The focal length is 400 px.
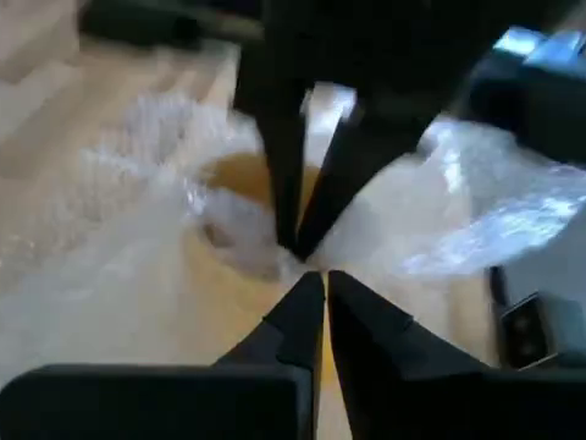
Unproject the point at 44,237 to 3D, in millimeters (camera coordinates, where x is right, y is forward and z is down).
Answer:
(-178, 274, 13)

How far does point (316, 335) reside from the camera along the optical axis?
0.071 meters

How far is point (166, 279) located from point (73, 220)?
88mm

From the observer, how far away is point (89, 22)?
0.131m

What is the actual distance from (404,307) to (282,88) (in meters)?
0.210

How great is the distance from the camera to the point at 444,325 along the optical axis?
0.294 meters

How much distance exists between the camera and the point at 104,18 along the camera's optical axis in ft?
0.429

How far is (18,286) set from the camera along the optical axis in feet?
0.807

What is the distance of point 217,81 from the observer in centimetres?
46.9

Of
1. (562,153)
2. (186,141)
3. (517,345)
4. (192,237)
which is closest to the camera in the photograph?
(562,153)

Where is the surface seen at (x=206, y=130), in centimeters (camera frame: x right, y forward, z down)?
(-8.8, 39.8, -9.1)

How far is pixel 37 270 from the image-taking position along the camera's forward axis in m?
0.256

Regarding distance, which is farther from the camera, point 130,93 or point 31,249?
point 130,93

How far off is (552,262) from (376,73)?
1579mm

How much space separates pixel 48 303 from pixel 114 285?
40mm

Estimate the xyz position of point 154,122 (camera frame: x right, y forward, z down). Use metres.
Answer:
(-0.139, 0.390, -0.097)

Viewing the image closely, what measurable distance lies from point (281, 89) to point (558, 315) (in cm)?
22.5

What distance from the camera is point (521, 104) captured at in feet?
0.443

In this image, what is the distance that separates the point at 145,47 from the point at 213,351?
17.8 centimetres

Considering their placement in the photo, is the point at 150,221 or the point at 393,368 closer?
the point at 393,368

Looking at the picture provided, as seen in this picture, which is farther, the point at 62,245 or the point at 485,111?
the point at 62,245

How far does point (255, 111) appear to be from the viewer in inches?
5.75

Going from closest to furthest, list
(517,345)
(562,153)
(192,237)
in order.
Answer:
(562,153), (517,345), (192,237)
